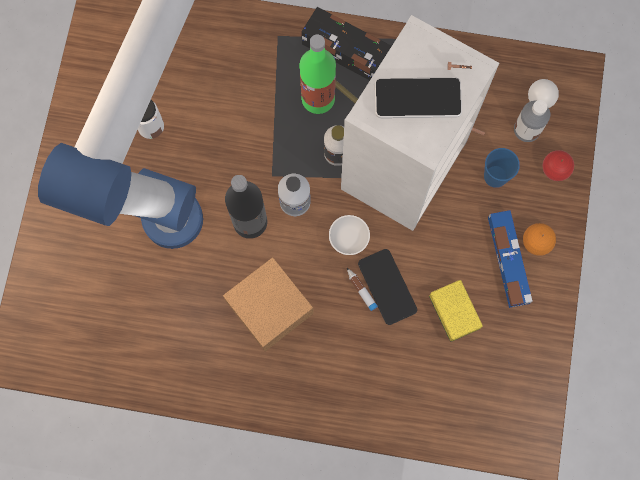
The z-distance from the camera to the bottle at (246, 207) is 2.00 m.
Relative to the camera, the phone at (387, 286) sits at a depth of 2.17 m.
The box at (509, 259) and the phone at (387, 286) sit about 0.27 m from each other.
The box at (509, 259) appears at a camera distance of 2.15 m.
The depth of the point at (402, 221) is 2.18 m.
For the point at (431, 57) versus the point at (114, 102), closer to the camera is the point at (114, 102).
The depth of the point at (358, 9) is 3.21 m.
The point at (114, 102) and the bottle at (246, 207) are 0.49 m apart.
